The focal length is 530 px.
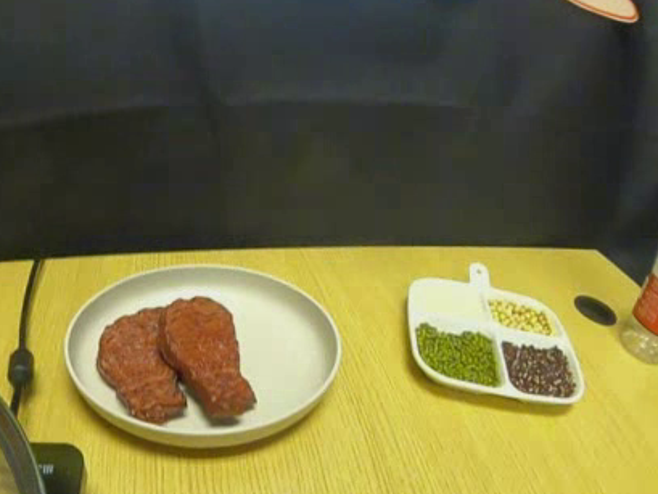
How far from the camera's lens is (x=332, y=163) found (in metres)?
0.58

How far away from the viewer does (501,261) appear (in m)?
0.64

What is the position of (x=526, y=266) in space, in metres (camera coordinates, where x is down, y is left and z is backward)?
(0.014, -0.261, -0.634)

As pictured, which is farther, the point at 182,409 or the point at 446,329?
the point at 446,329

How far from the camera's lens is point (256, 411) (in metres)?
0.34

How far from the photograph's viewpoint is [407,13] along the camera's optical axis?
531 millimetres

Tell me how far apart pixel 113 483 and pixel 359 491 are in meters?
0.16

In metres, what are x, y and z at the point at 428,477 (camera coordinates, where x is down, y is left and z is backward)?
(0.161, -0.080, -0.312)

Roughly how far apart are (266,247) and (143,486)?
1.221ft

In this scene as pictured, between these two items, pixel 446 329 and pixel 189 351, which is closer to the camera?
pixel 189 351

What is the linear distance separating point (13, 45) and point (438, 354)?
0.50 metres

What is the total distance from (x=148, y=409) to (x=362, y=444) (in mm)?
149

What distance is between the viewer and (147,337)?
360mm

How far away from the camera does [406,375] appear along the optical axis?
40.6 centimetres

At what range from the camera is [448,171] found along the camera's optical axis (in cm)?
62.2

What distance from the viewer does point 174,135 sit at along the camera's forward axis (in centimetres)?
50.9

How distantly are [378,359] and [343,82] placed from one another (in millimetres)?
324

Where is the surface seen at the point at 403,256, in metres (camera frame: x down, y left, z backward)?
(0.010, -0.087, -0.602)

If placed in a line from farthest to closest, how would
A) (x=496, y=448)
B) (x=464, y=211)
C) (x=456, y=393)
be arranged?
(x=464, y=211) → (x=456, y=393) → (x=496, y=448)

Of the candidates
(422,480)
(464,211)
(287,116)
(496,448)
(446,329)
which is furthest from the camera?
(464,211)

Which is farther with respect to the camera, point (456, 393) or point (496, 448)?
point (456, 393)

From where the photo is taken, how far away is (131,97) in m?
0.48

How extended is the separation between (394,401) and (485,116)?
16.24 inches
